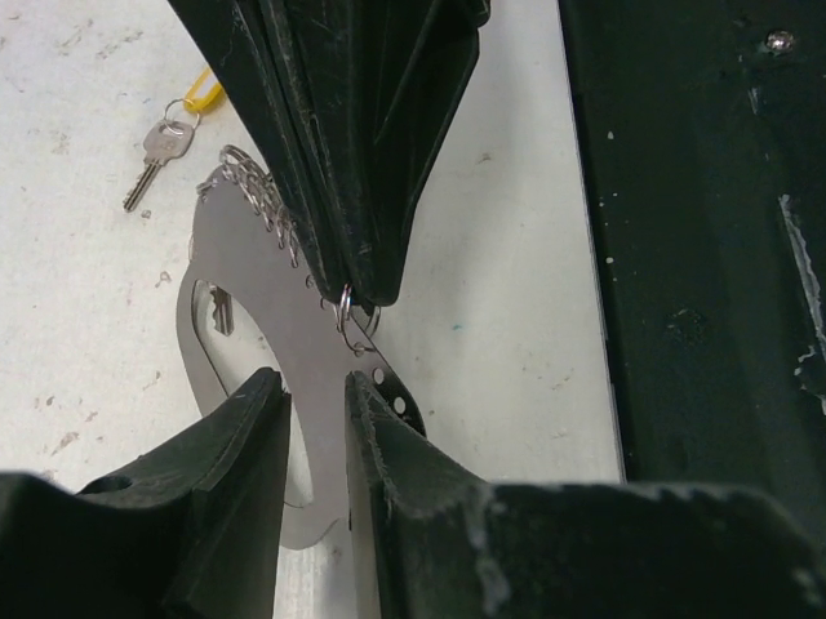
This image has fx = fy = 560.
How far laterally do the gripper fingers have to travel to be aligned with the silver key at (168, 138) (meters)?
left: 0.078 meters
Relative to the gripper, how far over to the left or right is the yellow tag (meters)?
left: 0.062 meters
